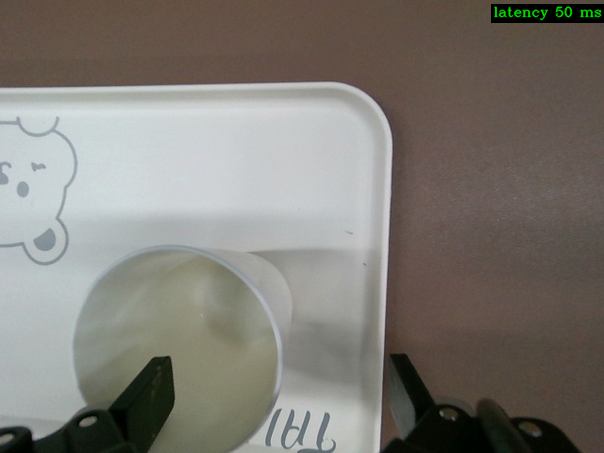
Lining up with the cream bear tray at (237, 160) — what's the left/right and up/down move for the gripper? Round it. 3 cm left, 9 cm up
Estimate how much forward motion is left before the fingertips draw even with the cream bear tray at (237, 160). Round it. 5 cm
